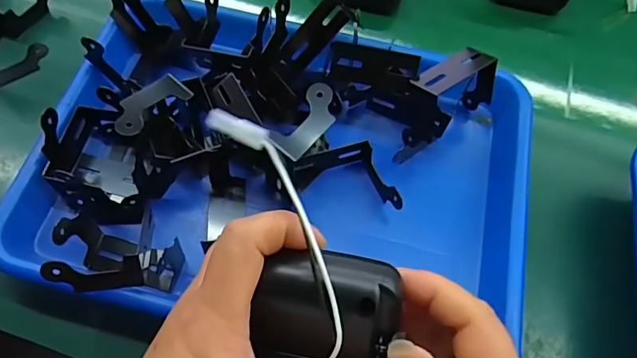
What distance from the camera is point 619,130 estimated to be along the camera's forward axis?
40.8 cm

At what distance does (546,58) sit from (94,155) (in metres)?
0.392

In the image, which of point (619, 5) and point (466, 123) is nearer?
point (466, 123)

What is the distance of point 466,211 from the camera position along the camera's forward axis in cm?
35.8

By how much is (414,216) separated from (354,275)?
0.595ft

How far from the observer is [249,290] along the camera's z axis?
0.183 m

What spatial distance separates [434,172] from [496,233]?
6.5cm

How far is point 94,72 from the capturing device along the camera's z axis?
0.355 metres

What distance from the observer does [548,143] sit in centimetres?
41.2

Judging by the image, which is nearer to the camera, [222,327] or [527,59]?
[222,327]

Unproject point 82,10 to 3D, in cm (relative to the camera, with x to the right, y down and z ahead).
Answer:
(-21.9, -15.6, 44.7)

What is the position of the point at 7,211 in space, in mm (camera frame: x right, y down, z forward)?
(-197, 20, 292)

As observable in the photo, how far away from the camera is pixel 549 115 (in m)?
0.426

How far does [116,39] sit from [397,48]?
0.712 feet

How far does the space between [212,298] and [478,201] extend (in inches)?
9.48

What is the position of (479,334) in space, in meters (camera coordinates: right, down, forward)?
(0.061, 0.059, 0.187)

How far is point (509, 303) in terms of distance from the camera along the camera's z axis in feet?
0.986

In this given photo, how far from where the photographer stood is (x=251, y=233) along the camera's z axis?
18.4 cm

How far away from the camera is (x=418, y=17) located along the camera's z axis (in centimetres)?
49.5

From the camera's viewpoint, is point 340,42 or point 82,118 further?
point 340,42

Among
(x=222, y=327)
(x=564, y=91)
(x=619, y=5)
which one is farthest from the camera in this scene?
(x=619, y=5)

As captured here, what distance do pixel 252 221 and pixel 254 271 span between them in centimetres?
1.9

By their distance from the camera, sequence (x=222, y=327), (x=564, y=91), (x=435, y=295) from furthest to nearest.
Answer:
(x=564, y=91) → (x=435, y=295) → (x=222, y=327)
